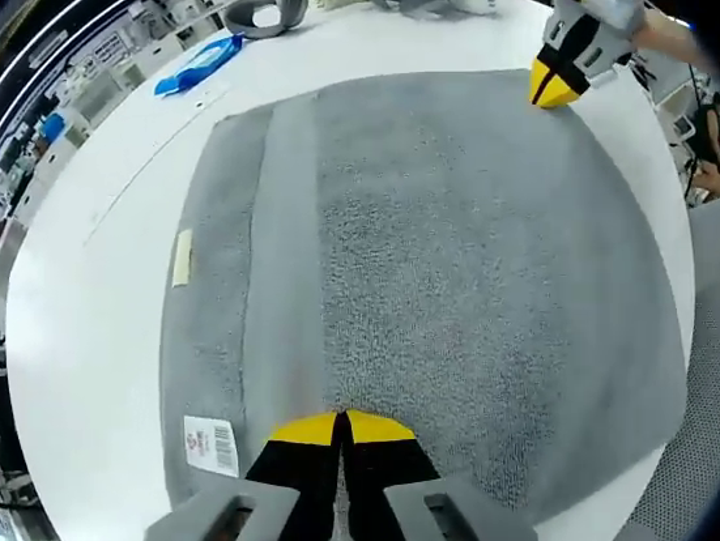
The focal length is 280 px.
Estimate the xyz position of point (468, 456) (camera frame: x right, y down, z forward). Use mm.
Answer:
(49, 82, 96)

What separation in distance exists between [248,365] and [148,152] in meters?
0.319

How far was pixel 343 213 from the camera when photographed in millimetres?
156

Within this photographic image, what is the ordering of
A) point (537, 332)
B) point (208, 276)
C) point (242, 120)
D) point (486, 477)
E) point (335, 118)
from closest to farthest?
point (486, 477) < point (537, 332) < point (208, 276) < point (335, 118) < point (242, 120)

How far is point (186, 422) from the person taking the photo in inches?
4.58

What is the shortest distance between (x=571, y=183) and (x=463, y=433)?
6.83 inches

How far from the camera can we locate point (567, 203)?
139 mm

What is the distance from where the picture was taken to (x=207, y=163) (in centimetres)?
20.5

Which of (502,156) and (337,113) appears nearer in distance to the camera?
(502,156)

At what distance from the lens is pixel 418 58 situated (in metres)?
0.246

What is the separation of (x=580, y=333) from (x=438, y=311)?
8.0cm

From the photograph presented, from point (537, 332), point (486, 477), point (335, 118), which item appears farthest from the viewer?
point (335, 118)

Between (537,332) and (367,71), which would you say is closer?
(537,332)

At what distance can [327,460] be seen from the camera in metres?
0.068

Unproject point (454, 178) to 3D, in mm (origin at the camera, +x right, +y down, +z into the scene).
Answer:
(57, -57, 156)

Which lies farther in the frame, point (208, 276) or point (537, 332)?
point (208, 276)

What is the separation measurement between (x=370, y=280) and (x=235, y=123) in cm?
21.3

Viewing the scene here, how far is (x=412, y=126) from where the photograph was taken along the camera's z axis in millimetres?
181

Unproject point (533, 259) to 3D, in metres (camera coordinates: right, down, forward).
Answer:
(0.094, -0.007, 0.128)

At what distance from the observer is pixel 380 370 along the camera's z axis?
11.8 centimetres

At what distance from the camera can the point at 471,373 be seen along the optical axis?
0.111 meters

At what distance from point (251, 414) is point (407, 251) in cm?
11.4

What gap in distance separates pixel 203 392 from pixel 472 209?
0.595 feet
